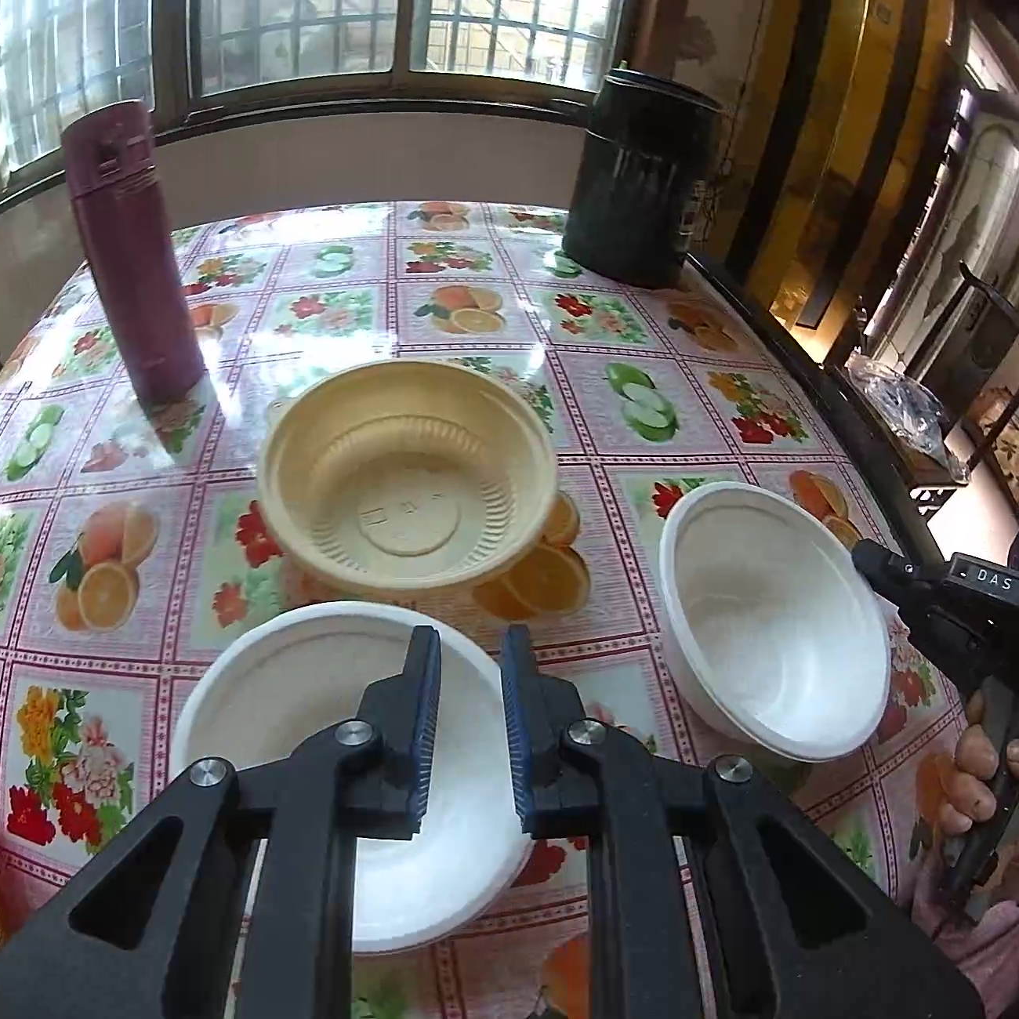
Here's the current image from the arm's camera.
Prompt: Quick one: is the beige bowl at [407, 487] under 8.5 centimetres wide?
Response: no

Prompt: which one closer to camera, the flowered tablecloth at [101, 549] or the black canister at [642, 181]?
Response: the flowered tablecloth

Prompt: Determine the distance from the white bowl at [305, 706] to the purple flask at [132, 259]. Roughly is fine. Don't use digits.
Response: twenty-eight centimetres

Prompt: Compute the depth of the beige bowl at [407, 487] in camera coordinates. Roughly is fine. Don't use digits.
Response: twenty-seven centimetres

